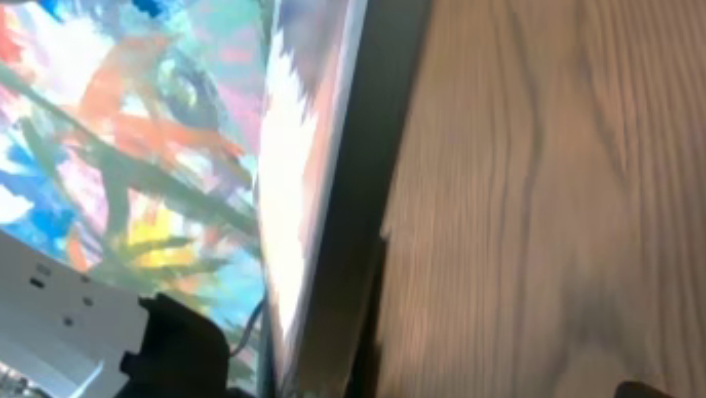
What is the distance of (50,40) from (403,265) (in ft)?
2.291

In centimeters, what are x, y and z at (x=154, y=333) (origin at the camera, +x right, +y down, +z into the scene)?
(-11.4, 7.8, 37.0)

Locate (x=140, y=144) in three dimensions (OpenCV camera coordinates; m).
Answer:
(-0.353, -0.091, 1.071)

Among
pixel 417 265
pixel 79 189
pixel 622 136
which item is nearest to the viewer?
pixel 622 136

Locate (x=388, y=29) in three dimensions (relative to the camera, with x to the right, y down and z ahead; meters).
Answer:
(0.003, -0.017, 0.068)

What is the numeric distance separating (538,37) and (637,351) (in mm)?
299

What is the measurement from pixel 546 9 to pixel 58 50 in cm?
71.1

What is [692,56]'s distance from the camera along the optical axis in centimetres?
40.9

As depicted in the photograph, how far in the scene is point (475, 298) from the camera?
43.8cm

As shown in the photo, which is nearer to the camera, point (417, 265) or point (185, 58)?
point (417, 265)

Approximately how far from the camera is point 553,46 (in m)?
0.528

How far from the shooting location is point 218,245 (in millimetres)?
1238

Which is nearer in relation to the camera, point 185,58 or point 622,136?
point 622,136

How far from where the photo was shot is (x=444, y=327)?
44.4cm

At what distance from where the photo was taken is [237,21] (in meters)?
0.881

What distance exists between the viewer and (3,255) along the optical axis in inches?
13.08

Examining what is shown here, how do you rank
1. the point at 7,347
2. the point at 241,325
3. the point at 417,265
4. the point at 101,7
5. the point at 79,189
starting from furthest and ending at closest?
the point at 241,325
the point at 79,189
the point at 101,7
the point at 417,265
the point at 7,347

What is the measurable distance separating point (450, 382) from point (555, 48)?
26.5cm

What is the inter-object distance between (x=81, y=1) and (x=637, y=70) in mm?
731

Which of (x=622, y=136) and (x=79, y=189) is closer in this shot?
(x=622, y=136)

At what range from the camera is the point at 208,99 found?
982 mm

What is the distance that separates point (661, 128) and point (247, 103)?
675 millimetres

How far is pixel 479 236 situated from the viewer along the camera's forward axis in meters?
0.470
